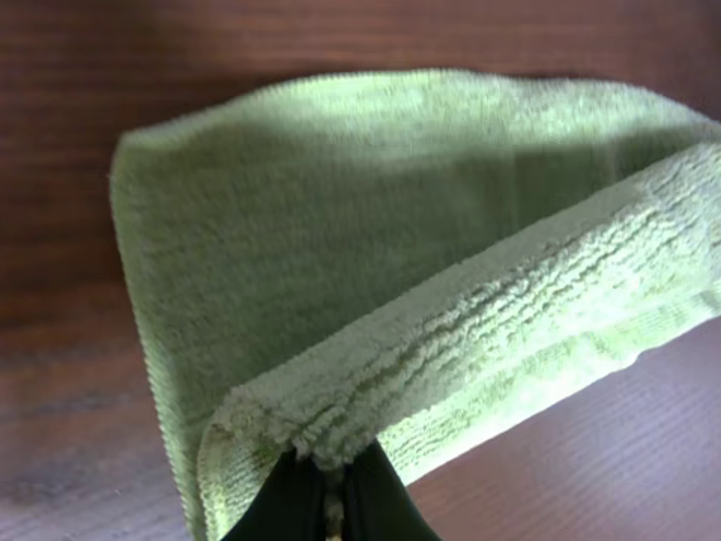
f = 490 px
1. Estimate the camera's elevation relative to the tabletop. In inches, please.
6.1
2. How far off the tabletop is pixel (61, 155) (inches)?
0.0
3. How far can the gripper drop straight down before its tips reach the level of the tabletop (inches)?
2.6
